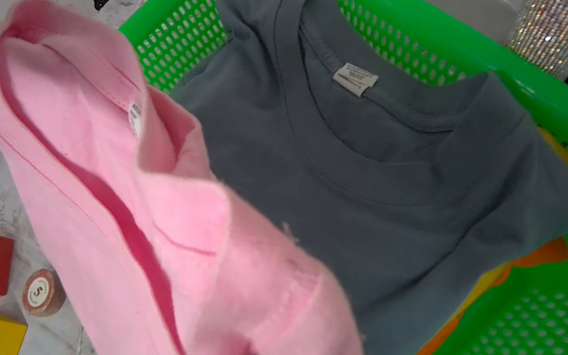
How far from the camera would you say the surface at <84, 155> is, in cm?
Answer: The surface at <84, 155> sits about 12.8 cm away.
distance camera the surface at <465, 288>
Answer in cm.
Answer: 20.0 cm, roughly.
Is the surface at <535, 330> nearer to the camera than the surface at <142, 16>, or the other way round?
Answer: Looks like the surface at <535, 330>.
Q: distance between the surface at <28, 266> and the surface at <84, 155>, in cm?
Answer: Roughly 32.7 cm.
